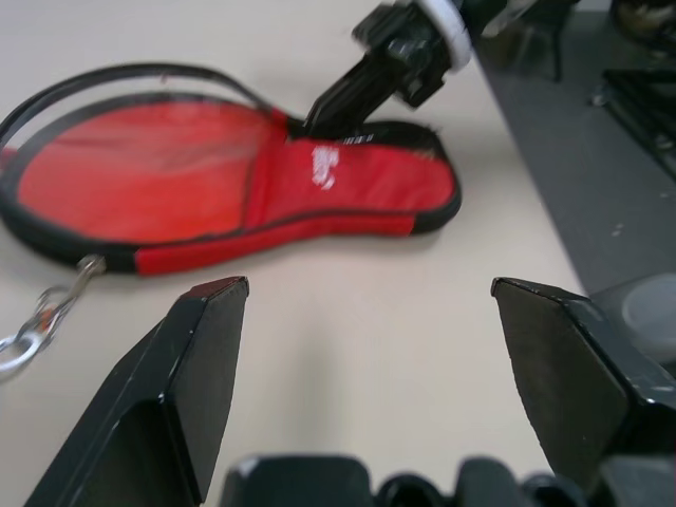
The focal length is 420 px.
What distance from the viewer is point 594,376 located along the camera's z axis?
0.065 metres

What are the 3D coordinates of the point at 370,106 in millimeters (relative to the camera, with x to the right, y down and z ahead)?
(18, -92, 261)

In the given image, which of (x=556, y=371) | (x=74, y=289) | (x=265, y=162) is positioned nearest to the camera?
(x=556, y=371)

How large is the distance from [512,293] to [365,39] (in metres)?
0.194

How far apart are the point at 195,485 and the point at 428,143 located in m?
0.261

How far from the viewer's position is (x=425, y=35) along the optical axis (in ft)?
0.741

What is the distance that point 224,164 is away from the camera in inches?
9.88

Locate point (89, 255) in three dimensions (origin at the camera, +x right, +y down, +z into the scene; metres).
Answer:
(-0.116, 0.001, 0.190)

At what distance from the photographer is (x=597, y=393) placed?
0.211 feet

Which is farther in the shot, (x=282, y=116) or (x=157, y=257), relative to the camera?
(x=282, y=116)

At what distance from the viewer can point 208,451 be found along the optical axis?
2.74 inches

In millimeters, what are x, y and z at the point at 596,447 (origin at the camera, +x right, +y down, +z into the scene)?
(40, 30, 65)

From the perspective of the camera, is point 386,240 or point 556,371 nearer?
point 556,371

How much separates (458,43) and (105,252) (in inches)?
8.29

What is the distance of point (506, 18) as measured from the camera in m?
0.233

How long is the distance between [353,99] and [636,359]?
226 millimetres

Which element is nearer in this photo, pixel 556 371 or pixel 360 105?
pixel 556 371

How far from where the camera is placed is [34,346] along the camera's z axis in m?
0.169

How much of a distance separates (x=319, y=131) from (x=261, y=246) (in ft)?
0.310

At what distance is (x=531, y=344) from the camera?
85 millimetres

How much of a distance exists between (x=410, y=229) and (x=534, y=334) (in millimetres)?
162

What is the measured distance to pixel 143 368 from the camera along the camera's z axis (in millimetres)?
62

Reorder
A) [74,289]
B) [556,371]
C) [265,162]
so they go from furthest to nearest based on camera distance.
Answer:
[265,162] > [74,289] > [556,371]
